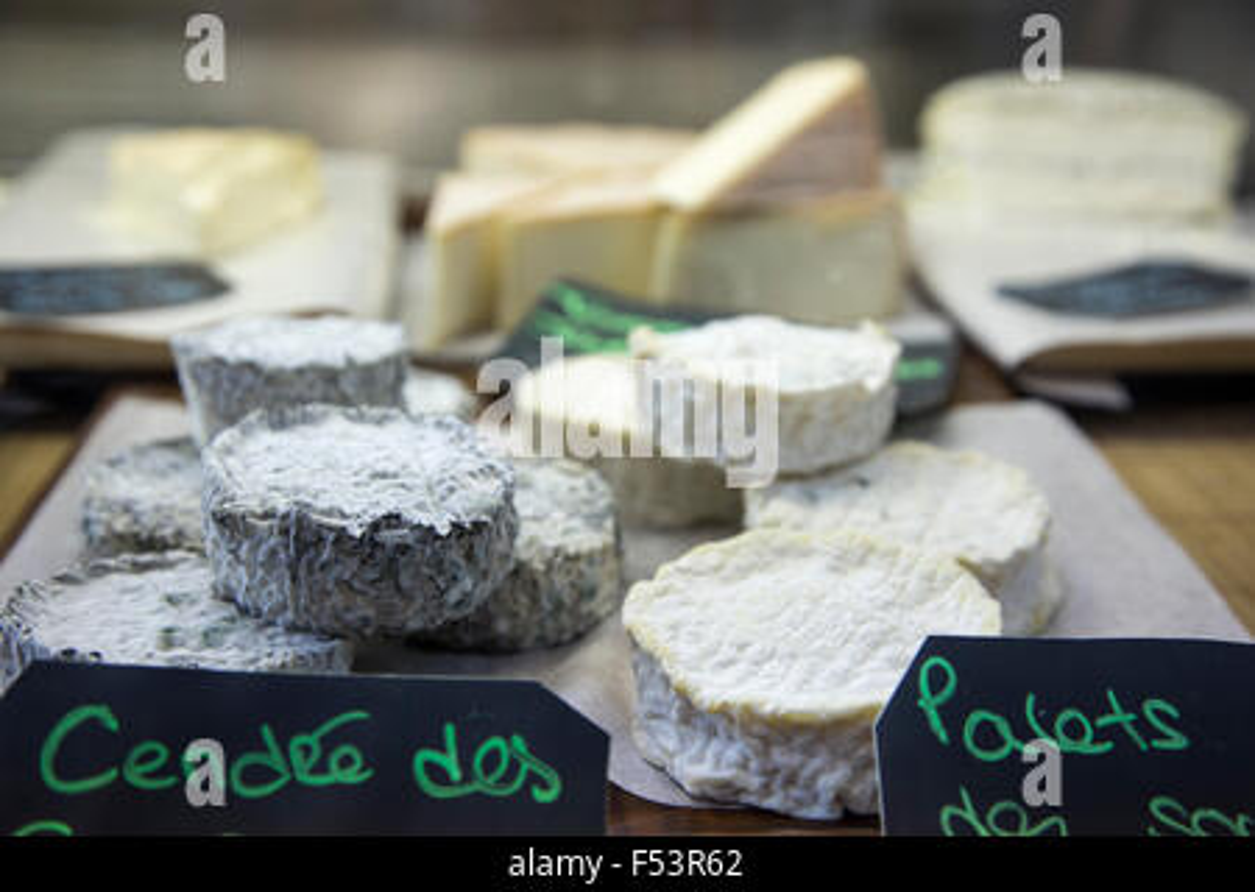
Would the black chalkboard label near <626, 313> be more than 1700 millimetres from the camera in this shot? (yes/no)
No
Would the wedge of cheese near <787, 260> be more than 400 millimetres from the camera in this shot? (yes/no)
Yes
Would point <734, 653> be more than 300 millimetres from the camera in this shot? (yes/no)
Yes
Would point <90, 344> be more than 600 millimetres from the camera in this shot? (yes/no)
Yes
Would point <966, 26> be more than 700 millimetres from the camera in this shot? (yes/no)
Yes
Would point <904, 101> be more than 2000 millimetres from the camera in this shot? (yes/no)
No
